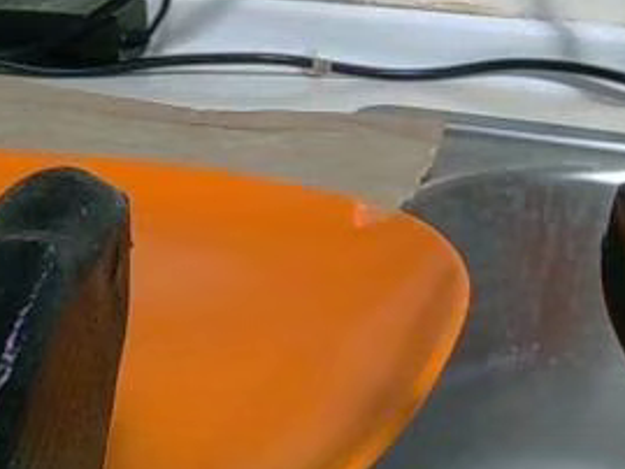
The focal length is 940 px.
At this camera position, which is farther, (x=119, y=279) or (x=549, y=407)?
(x=549, y=407)

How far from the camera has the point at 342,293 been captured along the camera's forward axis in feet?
0.785

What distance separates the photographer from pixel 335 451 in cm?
18.0

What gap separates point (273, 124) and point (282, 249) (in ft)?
0.471

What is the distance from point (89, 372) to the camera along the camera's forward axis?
82mm

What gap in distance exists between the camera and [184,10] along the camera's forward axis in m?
0.524

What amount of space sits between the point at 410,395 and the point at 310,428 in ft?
0.071

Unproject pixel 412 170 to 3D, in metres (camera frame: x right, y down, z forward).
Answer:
(0.038, -0.025, 0.353)

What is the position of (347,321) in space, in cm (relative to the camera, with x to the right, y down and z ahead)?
(0.8, 2.0, 22.6)

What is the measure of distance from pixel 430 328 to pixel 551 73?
0.305 meters

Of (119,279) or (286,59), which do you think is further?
(286,59)

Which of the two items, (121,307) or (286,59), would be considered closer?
(121,307)

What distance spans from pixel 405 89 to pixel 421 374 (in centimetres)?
30.6

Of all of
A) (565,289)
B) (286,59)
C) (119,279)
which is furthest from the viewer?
(286,59)

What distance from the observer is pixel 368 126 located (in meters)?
0.390

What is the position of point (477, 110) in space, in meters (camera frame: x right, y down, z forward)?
(0.082, -0.063, 0.459)

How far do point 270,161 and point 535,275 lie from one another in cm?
13.0

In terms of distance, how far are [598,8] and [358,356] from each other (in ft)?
1.101

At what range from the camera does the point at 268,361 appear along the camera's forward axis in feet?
0.705

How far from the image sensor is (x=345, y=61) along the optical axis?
19.89 inches

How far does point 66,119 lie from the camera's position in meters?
0.403

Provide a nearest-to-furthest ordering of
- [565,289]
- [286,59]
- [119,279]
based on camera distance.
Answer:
[119,279]
[565,289]
[286,59]

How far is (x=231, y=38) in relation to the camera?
52.1 centimetres
